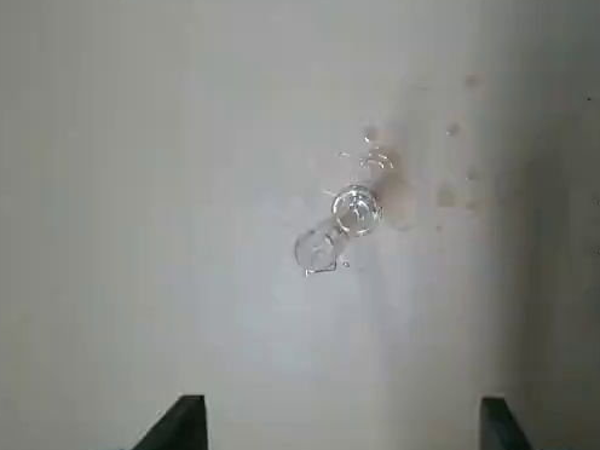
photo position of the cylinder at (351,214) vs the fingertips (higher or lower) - Higher
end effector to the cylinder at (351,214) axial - 41.4 centimeters
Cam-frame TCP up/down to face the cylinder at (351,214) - Up
